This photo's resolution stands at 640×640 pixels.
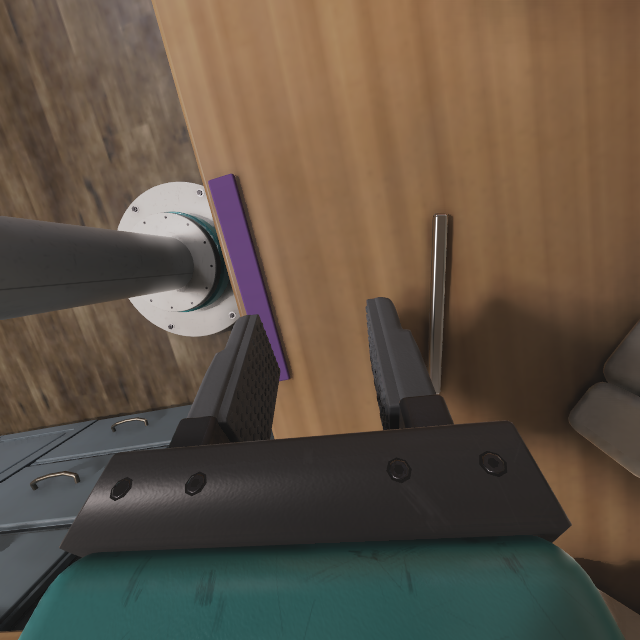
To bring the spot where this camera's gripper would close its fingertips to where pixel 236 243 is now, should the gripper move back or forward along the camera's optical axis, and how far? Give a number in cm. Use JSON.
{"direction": "forward", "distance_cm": 6.6}

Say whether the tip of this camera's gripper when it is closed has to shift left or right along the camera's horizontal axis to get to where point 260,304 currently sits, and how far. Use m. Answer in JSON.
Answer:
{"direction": "left", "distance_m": 0.042}

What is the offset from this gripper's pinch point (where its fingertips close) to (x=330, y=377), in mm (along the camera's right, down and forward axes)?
(8, 35, 84)

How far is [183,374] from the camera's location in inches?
45.43

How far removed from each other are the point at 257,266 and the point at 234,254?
0.059ft

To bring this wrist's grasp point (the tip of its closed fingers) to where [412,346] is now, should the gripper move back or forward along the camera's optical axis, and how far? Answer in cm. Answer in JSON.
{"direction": "back", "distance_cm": 4.0}

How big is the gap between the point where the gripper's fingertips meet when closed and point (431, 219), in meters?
0.118

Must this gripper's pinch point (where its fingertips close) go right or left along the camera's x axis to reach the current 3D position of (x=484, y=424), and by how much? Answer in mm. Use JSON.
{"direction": "right", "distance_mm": 36}

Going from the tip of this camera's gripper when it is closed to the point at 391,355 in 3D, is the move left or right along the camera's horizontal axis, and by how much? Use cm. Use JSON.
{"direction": "right", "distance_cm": 2.3}

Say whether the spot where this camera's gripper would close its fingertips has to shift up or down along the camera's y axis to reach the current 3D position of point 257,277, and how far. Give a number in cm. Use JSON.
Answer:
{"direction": "up", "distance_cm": 3.9}

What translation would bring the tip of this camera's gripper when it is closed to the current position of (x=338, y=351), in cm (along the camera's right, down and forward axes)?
(1.4, 1.5, 7.9)

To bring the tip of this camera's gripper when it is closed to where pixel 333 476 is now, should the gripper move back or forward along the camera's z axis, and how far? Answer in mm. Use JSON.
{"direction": "back", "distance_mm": 73}

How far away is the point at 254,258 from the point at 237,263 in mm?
13

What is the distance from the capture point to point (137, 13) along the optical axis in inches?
35.50

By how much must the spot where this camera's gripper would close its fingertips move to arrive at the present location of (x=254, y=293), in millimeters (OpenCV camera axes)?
(-46, -28, 72)

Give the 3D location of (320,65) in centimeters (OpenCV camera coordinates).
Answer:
(0.0, -15.6, 17.3)

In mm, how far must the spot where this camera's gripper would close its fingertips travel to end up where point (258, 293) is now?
89

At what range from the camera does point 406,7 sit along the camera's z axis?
0.535 ft

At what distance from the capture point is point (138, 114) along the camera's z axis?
0.964 metres

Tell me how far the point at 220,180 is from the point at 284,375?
143mm
